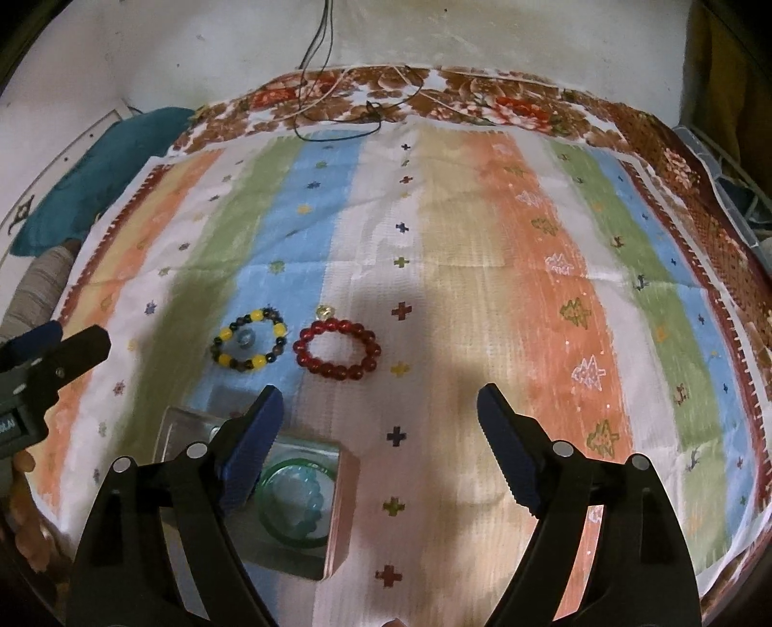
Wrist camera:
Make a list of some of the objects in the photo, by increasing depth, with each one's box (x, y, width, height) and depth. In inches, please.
1. green bangle: [256, 458, 80, 91], 7.4 in
2. red bead bracelet: [292, 318, 89, 63], 10.1 in
3. yellow black bead bracelet: [210, 307, 78, 65], 10.2 in

